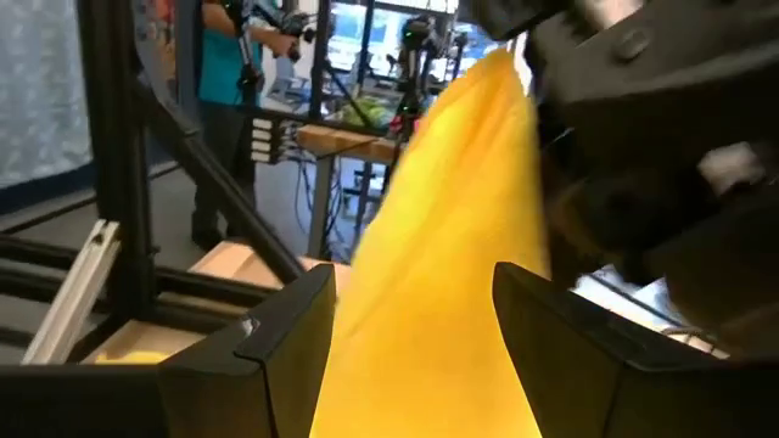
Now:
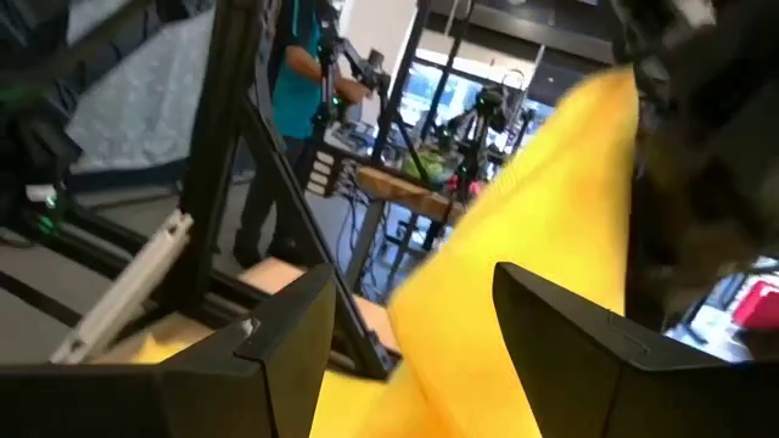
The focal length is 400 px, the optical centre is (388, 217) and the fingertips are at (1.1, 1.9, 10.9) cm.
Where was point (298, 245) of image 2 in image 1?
[235, 228]
